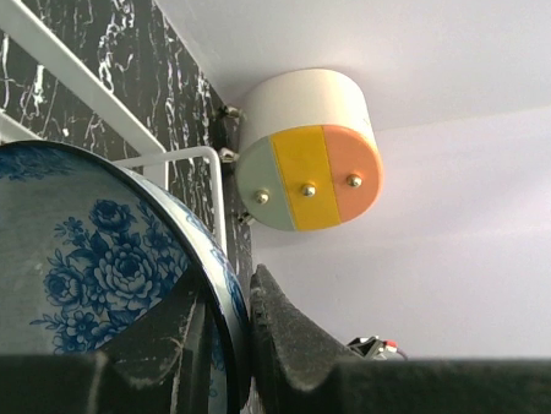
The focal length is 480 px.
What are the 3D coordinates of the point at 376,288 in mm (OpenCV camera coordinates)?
(190, 154, 925)

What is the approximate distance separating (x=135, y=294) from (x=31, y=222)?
43mm

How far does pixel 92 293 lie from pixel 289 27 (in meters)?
0.61

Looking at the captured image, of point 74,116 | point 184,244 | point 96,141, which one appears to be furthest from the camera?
point 96,141

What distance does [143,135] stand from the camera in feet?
0.79

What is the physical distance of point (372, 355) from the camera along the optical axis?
642mm

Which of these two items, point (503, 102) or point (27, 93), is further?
point (503, 102)

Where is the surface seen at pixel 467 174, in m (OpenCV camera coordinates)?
(0.368, -0.062, 0.957)

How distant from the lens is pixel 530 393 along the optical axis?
0.03m

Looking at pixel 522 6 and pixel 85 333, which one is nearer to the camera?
pixel 85 333

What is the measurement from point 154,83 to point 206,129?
186 mm

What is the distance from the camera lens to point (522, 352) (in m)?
0.85

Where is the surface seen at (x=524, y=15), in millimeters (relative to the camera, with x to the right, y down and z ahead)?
(360, -278, 723)

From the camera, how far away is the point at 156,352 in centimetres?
7.7

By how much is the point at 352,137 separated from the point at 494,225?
0.38m

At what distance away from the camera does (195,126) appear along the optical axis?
2.264ft

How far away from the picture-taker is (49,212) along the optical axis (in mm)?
155

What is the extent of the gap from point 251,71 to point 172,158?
1.878 ft

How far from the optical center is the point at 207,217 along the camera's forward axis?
0.68 m

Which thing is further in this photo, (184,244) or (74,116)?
(74,116)

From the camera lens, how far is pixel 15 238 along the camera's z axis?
0.518ft

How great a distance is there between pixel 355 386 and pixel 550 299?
965mm

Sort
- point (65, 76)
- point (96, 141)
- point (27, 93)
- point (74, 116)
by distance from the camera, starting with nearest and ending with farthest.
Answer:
1. point (65, 76)
2. point (27, 93)
3. point (74, 116)
4. point (96, 141)
